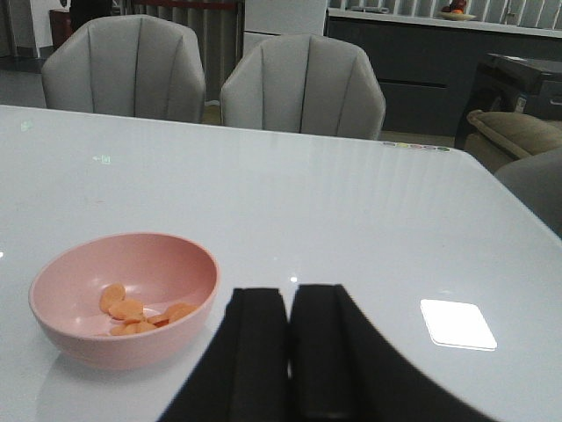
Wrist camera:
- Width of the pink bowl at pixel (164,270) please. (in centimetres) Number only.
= 13.2
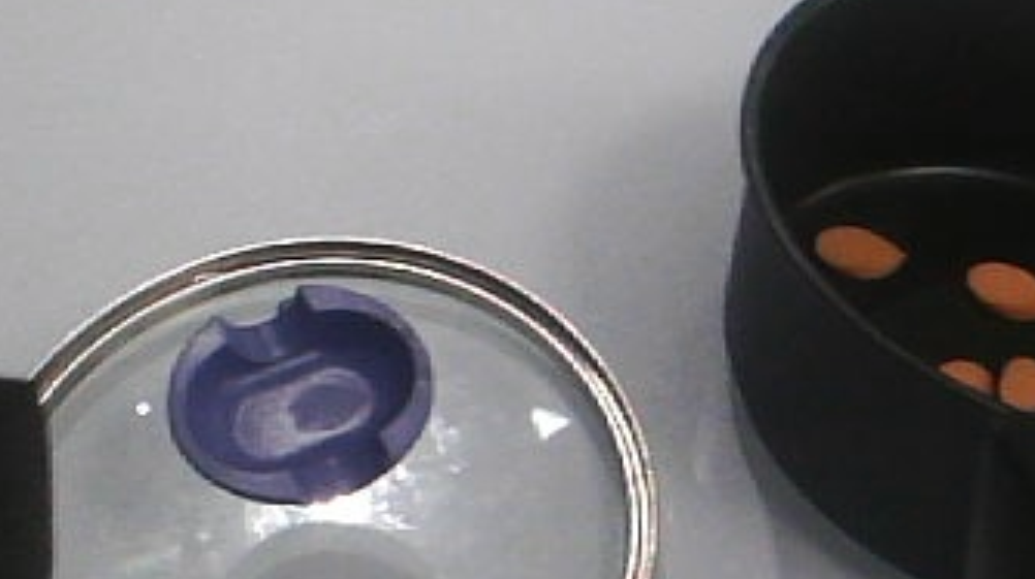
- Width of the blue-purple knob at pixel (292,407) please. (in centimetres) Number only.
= 6.0
